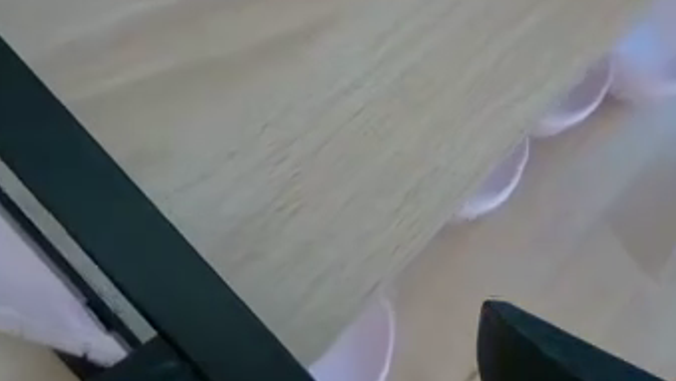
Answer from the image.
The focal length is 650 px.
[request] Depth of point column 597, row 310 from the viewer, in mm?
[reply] About 356 millimetres.
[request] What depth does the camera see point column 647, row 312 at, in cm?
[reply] About 36.9 centimetres.
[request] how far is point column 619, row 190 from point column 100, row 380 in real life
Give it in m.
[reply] About 0.367 metres.
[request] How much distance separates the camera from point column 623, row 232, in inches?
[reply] About 14.9 inches.
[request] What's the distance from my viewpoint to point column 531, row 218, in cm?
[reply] About 35.7 centimetres.
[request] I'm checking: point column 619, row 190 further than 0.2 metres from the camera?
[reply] Yes.
